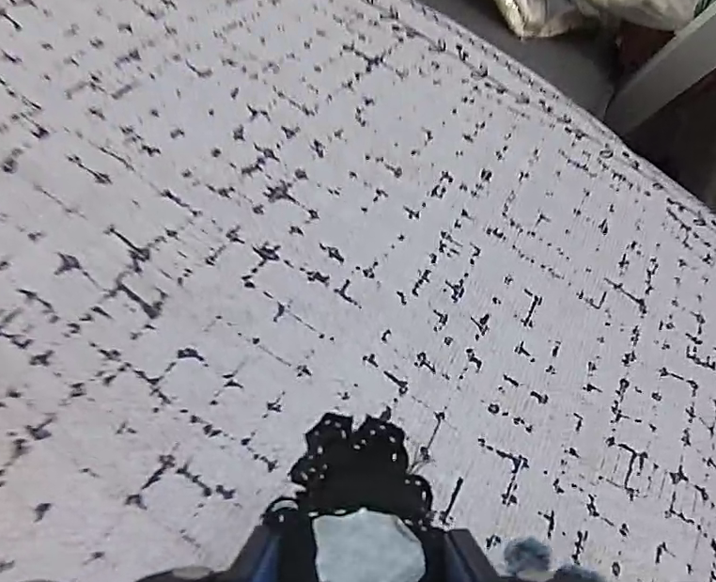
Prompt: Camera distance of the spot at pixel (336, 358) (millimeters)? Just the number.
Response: 288

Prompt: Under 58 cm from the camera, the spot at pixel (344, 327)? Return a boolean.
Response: True

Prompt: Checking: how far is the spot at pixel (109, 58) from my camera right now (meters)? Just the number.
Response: 0.351

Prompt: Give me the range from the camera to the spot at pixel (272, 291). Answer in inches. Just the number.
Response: 11.7

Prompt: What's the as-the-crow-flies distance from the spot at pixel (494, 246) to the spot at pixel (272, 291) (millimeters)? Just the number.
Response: 139

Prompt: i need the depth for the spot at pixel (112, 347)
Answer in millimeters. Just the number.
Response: 252

